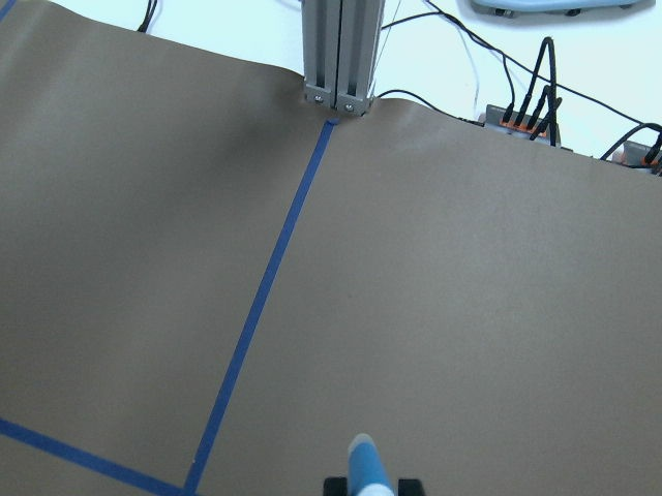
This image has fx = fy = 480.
Query: Estimate the distance between the camera and the spot at pixel (169, 164). Give it in inches.
Result: 18.4 in
Query: Estimate depth: the spot at pixel (20, 259). Give it in inches.
Result: 16.8 in
Query: Find the distance between the spot at pixel (169, 164) and the spot at pixel (229, 305). Give it in inches.
Result: 6.2 in
Query: Can you see whether the spot at pixel (505, 40) or the spot at pixel (282, 71) is farther from the camera?
Result: the spot at pixel (505, 40)
